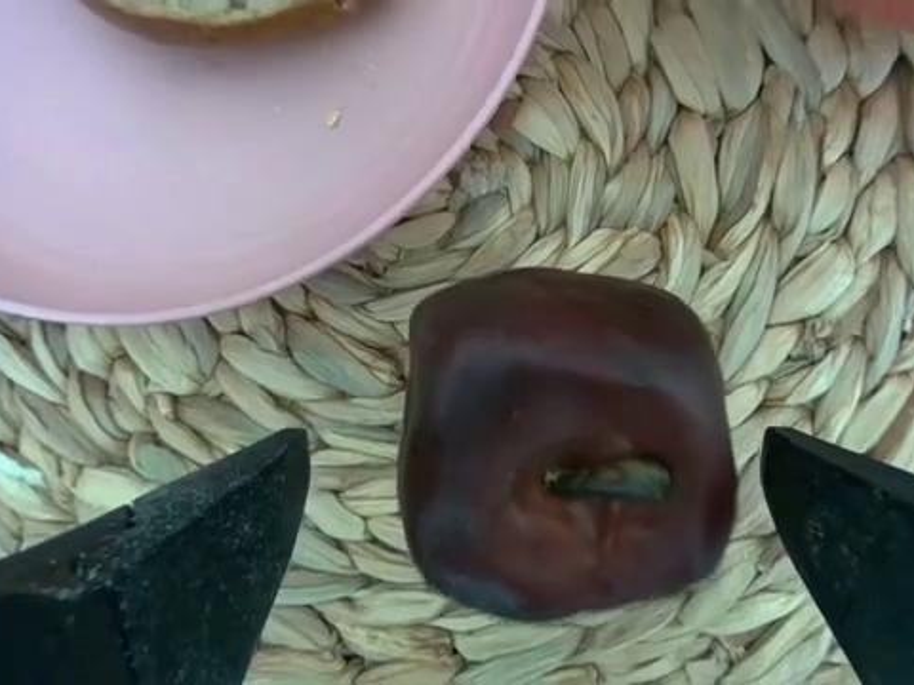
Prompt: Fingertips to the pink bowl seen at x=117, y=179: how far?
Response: The pink bowl seen at x=117, y=179 is 127 mm away.

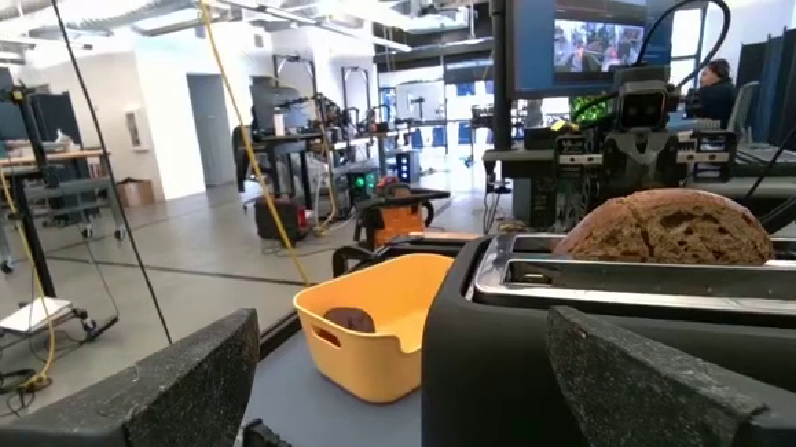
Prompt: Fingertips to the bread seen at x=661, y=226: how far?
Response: The bread seen at x=661, y=226 is 163 mm away.

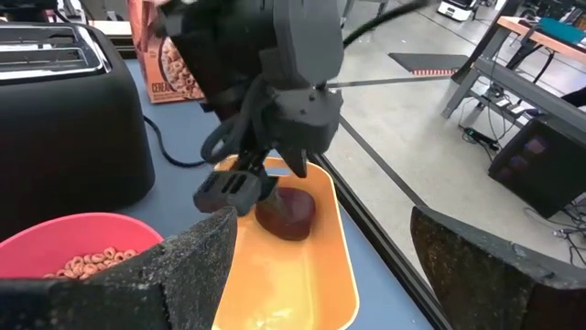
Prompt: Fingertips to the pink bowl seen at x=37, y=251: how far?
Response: The pink bowl seen at x=37, y=251 is 275 mm away.

